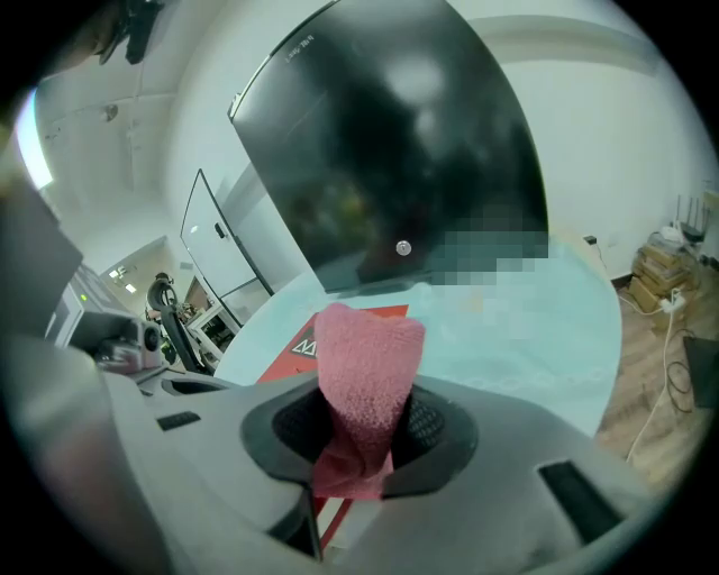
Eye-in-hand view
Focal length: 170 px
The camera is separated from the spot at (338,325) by 3 inches.
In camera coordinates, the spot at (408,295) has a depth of 10 inches.
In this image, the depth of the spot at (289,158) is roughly 9 inches.
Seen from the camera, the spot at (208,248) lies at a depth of 45 inches.
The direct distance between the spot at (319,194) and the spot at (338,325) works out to 9 inches.
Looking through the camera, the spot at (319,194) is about 9 inches away.
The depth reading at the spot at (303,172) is 9 inches.
